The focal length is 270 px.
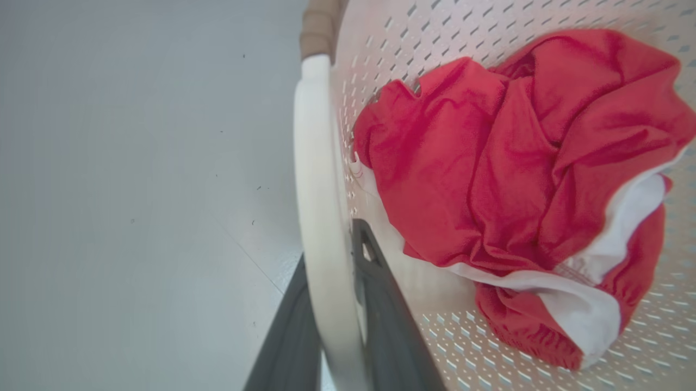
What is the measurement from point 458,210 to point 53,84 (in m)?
0.355

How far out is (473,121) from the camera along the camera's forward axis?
0.186 m

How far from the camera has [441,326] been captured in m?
0.191

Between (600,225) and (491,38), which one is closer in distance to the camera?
(600,225)

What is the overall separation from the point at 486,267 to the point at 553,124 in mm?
101

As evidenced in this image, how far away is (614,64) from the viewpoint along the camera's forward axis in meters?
0.151

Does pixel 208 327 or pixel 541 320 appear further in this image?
pixel 208 327

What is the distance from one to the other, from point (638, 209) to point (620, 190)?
1.7cm

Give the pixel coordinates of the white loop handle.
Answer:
(320,180)

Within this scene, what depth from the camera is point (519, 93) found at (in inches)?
6.63

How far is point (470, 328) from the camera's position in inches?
7.29

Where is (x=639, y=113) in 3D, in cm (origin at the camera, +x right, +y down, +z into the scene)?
(16.3, -4.0, 13.7)

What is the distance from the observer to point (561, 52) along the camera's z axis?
0.530 ft

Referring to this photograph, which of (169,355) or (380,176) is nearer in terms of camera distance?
(380,176)

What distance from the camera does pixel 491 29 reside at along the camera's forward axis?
0.163 meters

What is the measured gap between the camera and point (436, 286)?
8.28 inches

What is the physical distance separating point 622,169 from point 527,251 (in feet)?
0.229

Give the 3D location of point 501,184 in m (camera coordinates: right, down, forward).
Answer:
(0.103, -0.001, 0.175)
